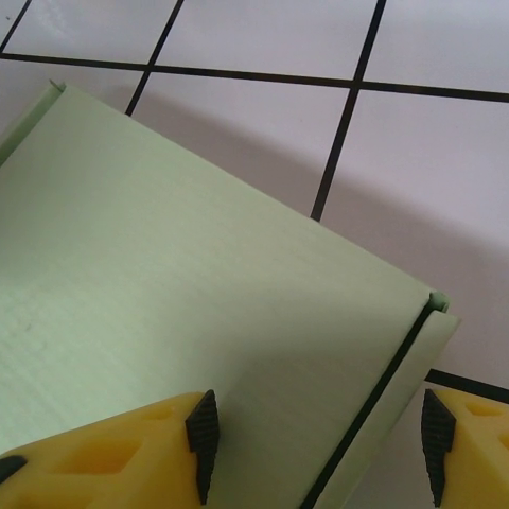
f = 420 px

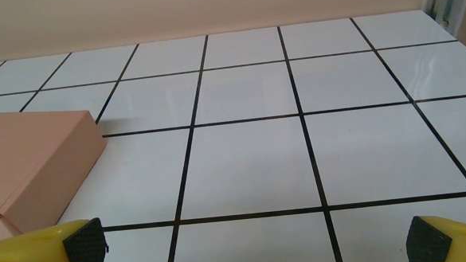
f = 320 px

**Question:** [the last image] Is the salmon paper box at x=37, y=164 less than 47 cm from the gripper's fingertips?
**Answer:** yep

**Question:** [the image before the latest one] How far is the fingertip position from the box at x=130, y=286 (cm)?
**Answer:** about 6 cm

